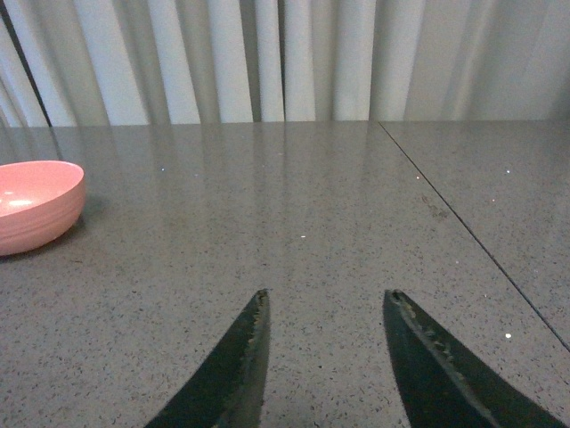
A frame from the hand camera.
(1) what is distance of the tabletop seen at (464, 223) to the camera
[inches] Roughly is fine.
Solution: 15
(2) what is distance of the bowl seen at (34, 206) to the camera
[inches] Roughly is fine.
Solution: 12
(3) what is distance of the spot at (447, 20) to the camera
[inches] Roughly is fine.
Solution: 26
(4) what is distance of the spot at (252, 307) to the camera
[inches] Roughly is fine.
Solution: 3
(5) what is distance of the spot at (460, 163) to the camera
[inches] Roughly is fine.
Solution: 21
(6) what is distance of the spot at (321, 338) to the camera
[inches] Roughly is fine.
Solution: 10
